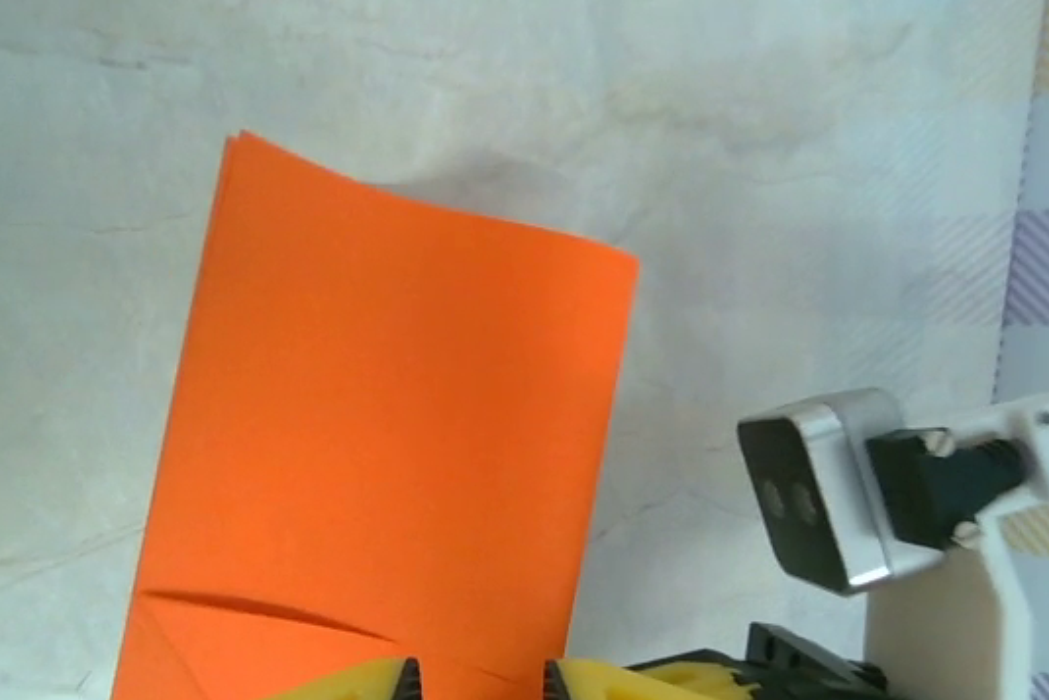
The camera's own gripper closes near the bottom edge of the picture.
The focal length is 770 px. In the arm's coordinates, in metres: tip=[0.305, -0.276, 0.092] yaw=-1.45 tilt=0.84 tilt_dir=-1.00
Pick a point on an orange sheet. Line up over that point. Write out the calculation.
Orange sheet: pixel (389, 418)
Going straight down, the gripper lands at: (191, 558)
Error right in the image ≈ 0.041 m
Error up in the image ≈ 0.023 m
Image right, in the arm's axes = (cos(yaw), sin(yaw)) = (cos(-1.45), sin(-1.45)) = (0.121, -0.993)
Image up, in the arm's axes = (-sin(yaw), cos(yaw)) = (0.993, 0.121)
Move = error right × image right + error up × image up = 0.041 × (0.121, -0.993) + 0.023 × (0.993, 0.121) = (0.028, -0.038) m
Target = tip + move = (0.305, -0.276) + (0.028, -0.038) = (0.333, -0.314) m
Distance to move = √(0.028² + (-0.038)²) = 0.047 m
Lined up already (within 0.02 m)? 0.047 ≥ 0.02, so no
